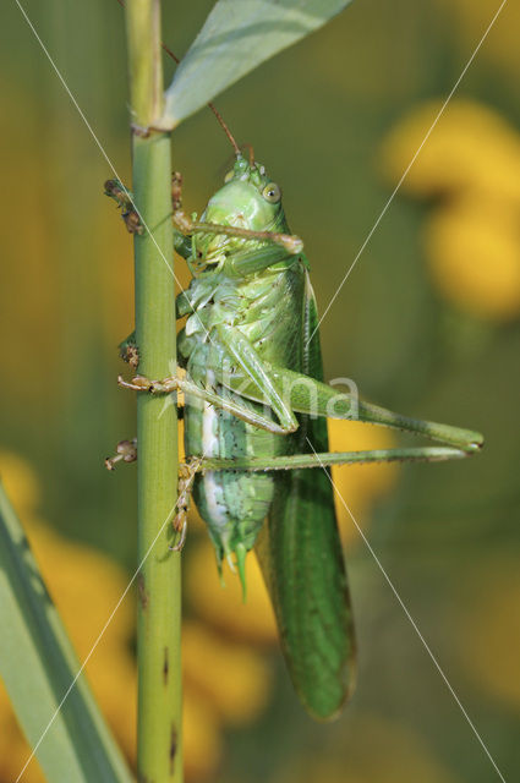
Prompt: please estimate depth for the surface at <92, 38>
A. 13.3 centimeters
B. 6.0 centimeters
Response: A

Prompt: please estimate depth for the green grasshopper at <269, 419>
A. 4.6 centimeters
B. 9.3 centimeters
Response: B

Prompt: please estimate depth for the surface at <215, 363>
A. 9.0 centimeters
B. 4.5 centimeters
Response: A

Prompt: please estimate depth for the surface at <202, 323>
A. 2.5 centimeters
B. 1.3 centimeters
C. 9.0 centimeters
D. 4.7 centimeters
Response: C

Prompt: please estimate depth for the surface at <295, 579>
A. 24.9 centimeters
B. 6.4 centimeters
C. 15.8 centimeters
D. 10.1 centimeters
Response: D

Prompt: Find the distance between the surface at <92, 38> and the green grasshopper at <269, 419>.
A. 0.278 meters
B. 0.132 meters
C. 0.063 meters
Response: C

